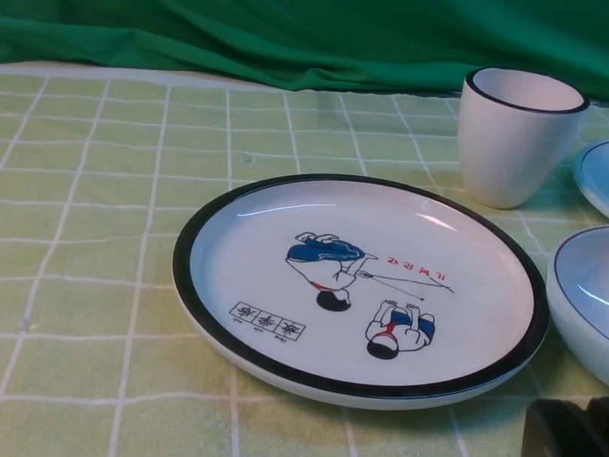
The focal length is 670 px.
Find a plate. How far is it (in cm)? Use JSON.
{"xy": [363, 294], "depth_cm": 35.1}
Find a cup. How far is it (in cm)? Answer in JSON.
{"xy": [523, 111], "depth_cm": 39.4}
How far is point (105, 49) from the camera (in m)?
0.569
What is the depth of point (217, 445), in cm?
26.9
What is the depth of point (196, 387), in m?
0.291
